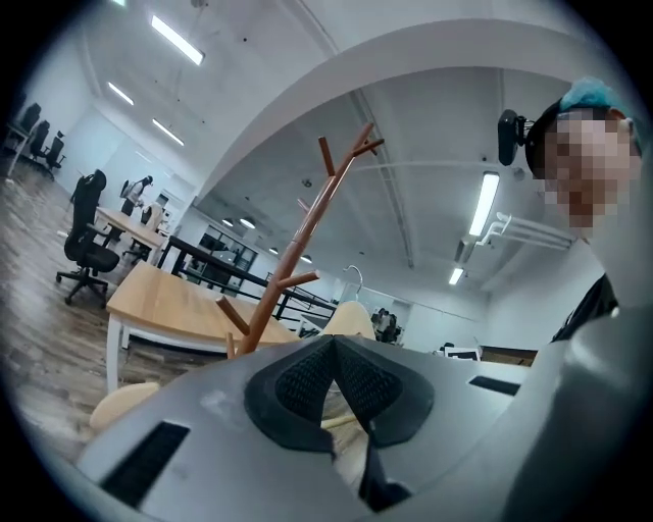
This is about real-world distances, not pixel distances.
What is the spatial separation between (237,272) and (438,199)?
3.33 meters

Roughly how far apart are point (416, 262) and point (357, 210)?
2.89 metres

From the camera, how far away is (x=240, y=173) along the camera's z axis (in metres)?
3.77

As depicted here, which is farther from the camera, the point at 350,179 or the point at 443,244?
the point at 443,244

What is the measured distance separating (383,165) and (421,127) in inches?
29.16

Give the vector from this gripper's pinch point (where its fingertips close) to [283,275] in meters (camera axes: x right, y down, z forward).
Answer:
(-0.098, -0.023, 0.182)

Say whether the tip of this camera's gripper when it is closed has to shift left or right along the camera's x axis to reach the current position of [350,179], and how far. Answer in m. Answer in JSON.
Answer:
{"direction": "right", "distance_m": 0.418}

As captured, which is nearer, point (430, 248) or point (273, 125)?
point (273, 125)

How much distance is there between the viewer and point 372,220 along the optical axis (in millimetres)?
3895

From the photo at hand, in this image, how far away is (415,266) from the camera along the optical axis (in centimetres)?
513.6

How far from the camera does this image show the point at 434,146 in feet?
5.19

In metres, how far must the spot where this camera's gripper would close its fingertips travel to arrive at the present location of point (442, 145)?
2.60

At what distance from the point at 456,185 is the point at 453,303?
13.449 feet

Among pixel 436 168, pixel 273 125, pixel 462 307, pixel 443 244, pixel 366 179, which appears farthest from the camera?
pixel 462 307

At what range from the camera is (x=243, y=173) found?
374.1 centimetres

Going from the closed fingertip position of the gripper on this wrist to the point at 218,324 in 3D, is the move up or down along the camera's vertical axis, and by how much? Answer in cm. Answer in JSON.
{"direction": "down", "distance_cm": 30.2}

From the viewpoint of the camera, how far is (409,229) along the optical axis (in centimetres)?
355.5

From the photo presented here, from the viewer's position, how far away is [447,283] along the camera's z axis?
4.52m

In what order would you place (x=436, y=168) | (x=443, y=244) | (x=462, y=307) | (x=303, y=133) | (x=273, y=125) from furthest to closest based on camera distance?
1. (x=462, y=307)
2. (x=443, y=244)
3. (x=303, y=133)
4. (x=436, y=168)
5. (x=273, y=125)

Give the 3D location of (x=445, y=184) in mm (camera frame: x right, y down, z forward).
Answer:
(1893, -1251, 2018)

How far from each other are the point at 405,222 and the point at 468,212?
1.38 metres

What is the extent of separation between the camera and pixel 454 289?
4357 mm

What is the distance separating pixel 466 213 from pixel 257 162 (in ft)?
15.23

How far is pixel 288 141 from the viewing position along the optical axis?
2.43 metres

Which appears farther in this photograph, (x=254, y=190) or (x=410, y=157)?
(x=254, y=190)

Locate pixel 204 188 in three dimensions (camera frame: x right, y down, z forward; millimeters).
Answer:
(-3027, -1759, 2939)

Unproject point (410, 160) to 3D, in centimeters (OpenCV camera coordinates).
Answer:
(125.4, -154.5, 197.6)
